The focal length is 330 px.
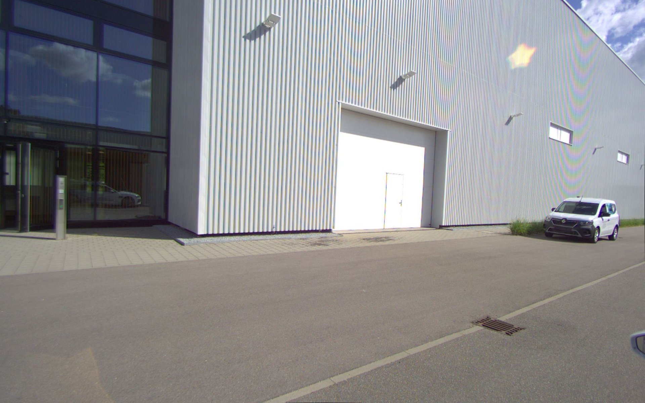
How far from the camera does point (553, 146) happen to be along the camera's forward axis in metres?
22.8

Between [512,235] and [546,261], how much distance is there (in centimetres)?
510

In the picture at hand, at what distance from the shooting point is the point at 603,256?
981 centimetres

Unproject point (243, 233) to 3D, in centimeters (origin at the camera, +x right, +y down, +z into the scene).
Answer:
(-236, 83, 958)

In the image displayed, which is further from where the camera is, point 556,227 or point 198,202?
point 556,227

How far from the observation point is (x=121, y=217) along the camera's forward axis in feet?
44.0

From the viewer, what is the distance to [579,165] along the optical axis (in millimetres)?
26247

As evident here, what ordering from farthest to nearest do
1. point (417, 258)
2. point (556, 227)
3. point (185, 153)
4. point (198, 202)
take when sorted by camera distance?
point (556, 227)
point (185, 153)
point (198, 202)
point (417, 258)

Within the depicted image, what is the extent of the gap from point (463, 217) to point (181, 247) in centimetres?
1366

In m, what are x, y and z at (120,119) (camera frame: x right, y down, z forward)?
(-6.70, -2.68, 10.85)

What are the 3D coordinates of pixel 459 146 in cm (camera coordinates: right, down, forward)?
(651, -267, 1600)

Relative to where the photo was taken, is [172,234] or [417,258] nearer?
[417,258]

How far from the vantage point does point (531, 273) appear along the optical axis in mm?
7347

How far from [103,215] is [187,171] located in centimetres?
368

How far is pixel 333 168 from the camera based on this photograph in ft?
37.4

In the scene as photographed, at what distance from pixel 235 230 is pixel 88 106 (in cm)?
616

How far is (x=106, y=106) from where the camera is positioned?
10.6 m

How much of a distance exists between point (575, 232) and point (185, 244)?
47.5 feet

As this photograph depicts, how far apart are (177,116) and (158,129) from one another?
4.77ft

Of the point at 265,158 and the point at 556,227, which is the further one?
the point at 556,227

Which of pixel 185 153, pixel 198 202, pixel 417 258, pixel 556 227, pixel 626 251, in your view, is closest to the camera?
pixel 417 258

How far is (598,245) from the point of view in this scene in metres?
12.0

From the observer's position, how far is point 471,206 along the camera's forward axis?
55.4 feet
